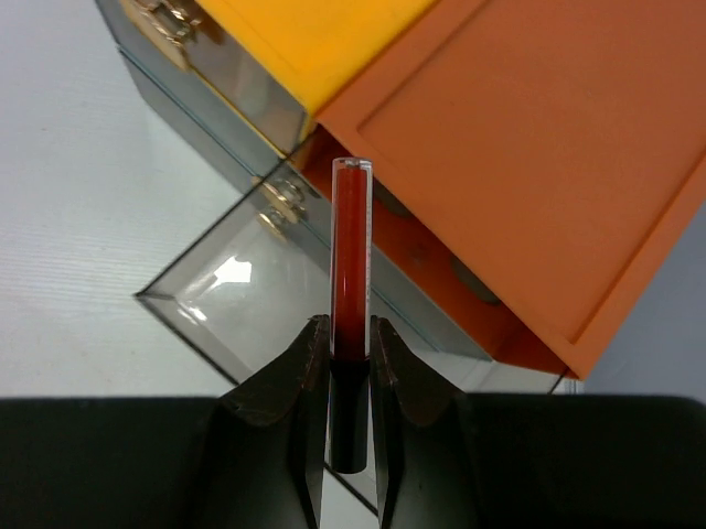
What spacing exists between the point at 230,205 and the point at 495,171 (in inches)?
10.42

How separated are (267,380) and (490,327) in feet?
0.651

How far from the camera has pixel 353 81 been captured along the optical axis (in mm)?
183

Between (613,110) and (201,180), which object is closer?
(613,110)

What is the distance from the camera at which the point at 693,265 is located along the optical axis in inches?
15.34

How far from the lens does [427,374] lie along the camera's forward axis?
0.091m

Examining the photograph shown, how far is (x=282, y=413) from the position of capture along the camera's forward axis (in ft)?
0.213

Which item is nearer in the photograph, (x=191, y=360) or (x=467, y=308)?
(x=467, y=308)

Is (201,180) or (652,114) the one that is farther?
(201,180)

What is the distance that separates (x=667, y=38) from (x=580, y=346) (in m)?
0.171

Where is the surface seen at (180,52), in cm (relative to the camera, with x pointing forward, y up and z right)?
(19.4, 9.5, -7.6)

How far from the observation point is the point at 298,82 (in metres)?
0.176

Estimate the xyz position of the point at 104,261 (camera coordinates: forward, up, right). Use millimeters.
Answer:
(363, 1, -206)

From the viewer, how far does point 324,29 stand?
18.1 centimetres

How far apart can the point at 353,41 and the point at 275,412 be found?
16.5 centimetres

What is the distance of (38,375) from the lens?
0.342 metres

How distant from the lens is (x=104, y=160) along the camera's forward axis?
37.2 cm

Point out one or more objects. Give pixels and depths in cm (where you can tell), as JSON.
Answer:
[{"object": "drawer box", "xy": [530, 144], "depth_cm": 20.0}, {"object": "clear drawer", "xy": [237, 289]}, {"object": "thin red stick", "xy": [350, 254], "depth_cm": 12.8}]
